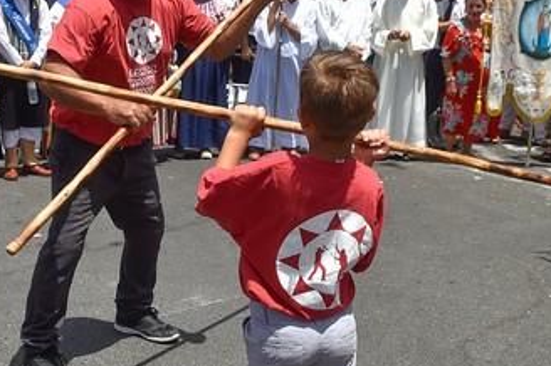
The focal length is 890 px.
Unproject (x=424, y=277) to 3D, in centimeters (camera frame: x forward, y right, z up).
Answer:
(535, 86, -55)

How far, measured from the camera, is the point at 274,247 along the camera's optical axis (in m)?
2.51

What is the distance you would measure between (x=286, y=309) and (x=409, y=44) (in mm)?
6875

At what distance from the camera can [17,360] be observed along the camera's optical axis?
3894 mm

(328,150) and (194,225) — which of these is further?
(194,225)

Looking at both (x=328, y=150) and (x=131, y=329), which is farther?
(x=131, y=329)

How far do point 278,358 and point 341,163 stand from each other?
1.88 feet

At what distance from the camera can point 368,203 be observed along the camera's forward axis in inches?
100

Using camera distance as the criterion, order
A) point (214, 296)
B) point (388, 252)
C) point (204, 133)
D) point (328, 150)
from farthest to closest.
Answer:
point (204, 133) > point (388, 252) > point (214, 296) > point (328, 150)

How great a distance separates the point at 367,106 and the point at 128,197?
1.76 meters

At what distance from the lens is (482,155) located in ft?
32.0

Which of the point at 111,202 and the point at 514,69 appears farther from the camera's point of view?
the point at 514,69

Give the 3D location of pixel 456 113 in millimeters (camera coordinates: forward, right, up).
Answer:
(9323, 1806, 706)

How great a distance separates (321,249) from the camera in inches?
98.8

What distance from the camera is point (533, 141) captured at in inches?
413

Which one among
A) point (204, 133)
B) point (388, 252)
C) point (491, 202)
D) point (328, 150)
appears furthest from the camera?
point (204, 133)

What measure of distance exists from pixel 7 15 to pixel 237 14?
4.03 metres

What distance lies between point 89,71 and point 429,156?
1.43 m

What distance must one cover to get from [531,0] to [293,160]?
688cm

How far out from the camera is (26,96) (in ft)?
24.5

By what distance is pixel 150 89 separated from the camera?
382 centimetres

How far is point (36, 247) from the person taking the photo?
555 centimetres

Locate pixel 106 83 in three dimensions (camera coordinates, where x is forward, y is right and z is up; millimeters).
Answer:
(3638, -700, 416)
